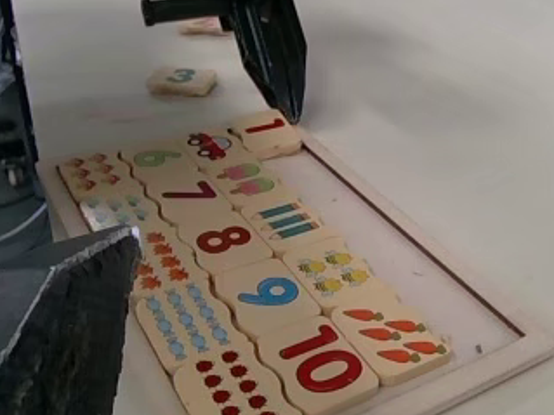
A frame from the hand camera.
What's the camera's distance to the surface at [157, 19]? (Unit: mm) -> The surface at [157, 19] lies at roughly 376 millimetres from the camera.
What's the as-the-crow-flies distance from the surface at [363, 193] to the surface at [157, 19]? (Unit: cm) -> The 3D distance between the surface at [363, 193] and the surface at [157, 19] comes to 16.3 centimetres.
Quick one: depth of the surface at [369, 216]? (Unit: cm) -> The camera is separated from the surface at [369, 216] by 28.6 centimetres.
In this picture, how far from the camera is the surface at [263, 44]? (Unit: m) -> The surface at [263, 44] is at a depth of 0.350 metres.
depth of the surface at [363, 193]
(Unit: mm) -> Measured from the camera, the surface at [363, 193] is 300 millimetres away.
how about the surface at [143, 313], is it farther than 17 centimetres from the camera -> yes
